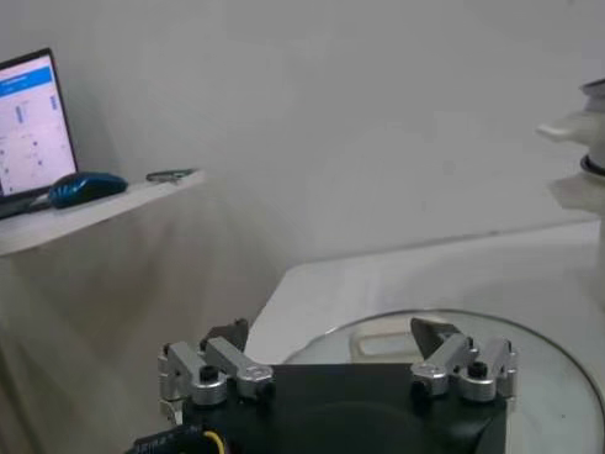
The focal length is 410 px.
What's the range from the camera to the point at (186, 221) (mm)?
803 mm
Could you estimate how far the point at (67, 223) is from the camera (mm)?
394 mm
Okay, the point at (25, 406) versus the point at (52, 191): which one's closer to the camera?
the point at (52, 191)
